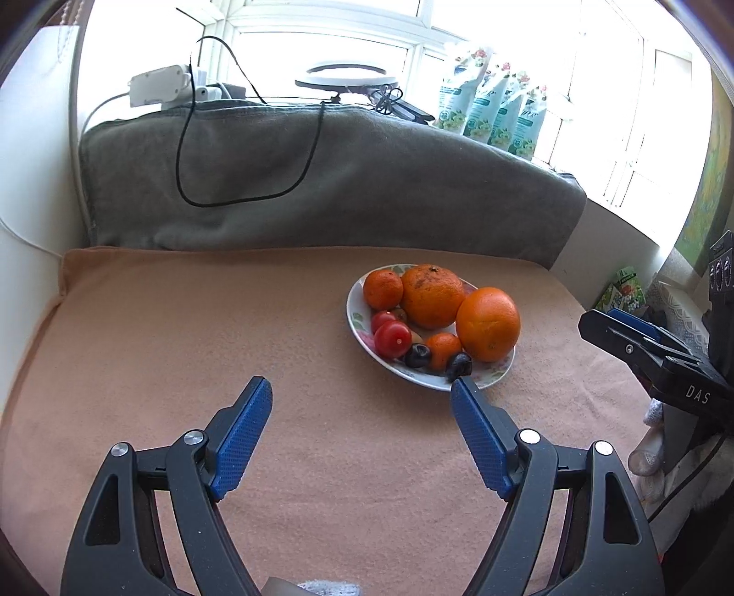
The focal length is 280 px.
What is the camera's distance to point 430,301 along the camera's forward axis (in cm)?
26.4

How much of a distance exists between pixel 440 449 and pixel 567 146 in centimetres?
162.9

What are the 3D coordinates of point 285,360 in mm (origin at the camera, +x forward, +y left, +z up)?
(240, 68, -50)

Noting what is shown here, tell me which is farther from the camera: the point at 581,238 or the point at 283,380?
the point at 581,238

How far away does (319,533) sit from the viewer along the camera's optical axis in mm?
133

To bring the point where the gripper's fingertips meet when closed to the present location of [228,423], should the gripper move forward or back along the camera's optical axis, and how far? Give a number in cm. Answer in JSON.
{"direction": "back", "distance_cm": 5.3}

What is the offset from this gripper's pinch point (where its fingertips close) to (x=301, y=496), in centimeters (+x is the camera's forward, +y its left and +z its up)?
(2.2, 4.0, -9.2)

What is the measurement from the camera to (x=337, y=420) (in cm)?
20.5

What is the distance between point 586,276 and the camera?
1.835 feet

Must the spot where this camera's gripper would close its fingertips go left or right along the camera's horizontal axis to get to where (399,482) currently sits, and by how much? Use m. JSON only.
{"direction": "right", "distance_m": 0.027}

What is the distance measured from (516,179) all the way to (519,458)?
1.347 feet

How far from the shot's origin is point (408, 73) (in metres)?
0.788

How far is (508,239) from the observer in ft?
1.396

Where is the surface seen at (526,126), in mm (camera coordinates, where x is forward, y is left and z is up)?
(449, -361, 390)

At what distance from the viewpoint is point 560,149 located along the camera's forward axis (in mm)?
1039

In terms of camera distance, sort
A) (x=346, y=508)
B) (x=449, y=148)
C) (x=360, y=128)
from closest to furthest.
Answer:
(x=346, y=508) → (x=360, y=128) → (x=449, y=148)

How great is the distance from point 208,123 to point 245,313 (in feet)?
0.699

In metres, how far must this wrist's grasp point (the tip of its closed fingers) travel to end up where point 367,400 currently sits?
0.103

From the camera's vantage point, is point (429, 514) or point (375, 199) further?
point (375, 199)

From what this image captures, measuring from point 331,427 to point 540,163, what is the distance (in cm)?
153.1

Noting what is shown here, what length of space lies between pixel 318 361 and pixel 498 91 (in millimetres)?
587

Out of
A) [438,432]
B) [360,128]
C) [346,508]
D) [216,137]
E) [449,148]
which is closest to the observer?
[346,508]

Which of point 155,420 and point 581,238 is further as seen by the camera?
point 581,238

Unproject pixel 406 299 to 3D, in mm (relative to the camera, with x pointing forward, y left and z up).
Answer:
(276, -44, 5)

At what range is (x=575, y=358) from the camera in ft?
0.967

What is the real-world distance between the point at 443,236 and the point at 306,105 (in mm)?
264

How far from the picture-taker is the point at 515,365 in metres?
0.276
